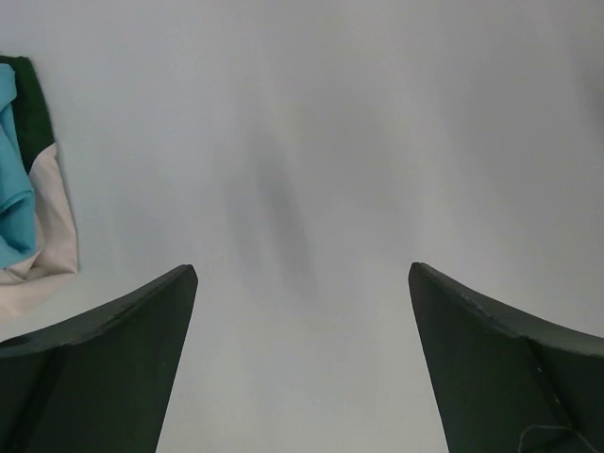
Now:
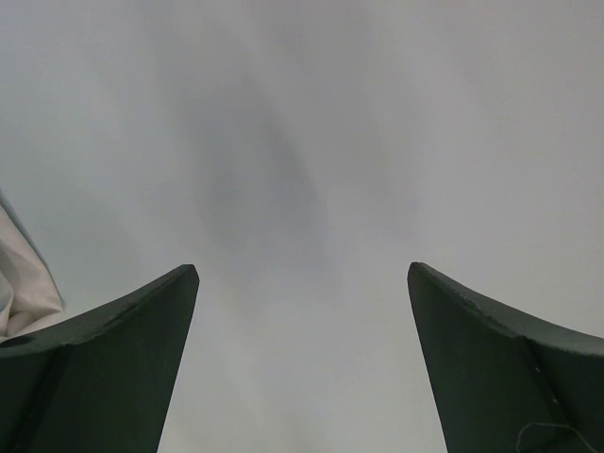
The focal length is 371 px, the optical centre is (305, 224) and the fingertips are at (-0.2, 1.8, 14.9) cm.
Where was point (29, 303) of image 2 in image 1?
[51, 260]
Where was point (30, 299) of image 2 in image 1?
[54, 256]
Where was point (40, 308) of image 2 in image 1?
[58, 266]
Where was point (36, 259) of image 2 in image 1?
[71, 223]
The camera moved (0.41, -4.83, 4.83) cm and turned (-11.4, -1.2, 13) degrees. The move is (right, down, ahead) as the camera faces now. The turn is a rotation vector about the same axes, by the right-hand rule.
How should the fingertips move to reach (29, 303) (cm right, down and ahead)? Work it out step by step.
In image 1: (51, 260)
Lens distortion: small
With the camera's turn undone = (51, 260) rotated by (11.4, 1.2, -13) degrees = (72, 241)
Parallax in y = 241 - 303 = -62 px
Pixels from centre = 241 - 224 = 17 px
Depth = (focal length × move down - pixels from centre × move ahead) / parallax = (371 × (-4.83) - 17 × 4.83) / (-62) = (-1791.93 - 82.11) / (-62) = -1874.04 / (-62) = 30.2 cm
Right of the camera ≈ -22.7 cm
Down from the camera ≈ 6.6 cm
Offset = (right, down, depth) - fingertips = (-22.7, 6.6, 30.2) - (-0.2, 1.8, 14.9) = (-22.5, 4.8, 15.3) cm
Is that point where the fingertips would close? no
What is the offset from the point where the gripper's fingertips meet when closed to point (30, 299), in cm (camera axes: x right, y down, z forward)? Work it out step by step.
In image 1: (54, 256)
Lens distortion: small
With the camera's turn undone = (54, 256) rotated by (11.4, 1.2, -13) degrees = (73, 236)
Parallax in y = 236 - 299 = -63 px
Pixels from centre = 236 - 224 = 12 px
Depth = (focal length × move down - pixels from centre × move ahead) / parallax = (371 × (-4.83) - 12 × 4.83) / (-63) = (-1791.93 - 57.96) / (-63) = -1849.89 / (-63) = 29.4 cm
Right of the camera ≈ -22.0 cm
Down from the camera ≈ 6.1 cm
Offset = (right, down, depth) - fingertips = (-22.0, 6.1, 29.4) - (-0.2, 1.8, 14.9) = (-21.8, 4.3, 14.5) cm
Is that point where the fingertips would close? no
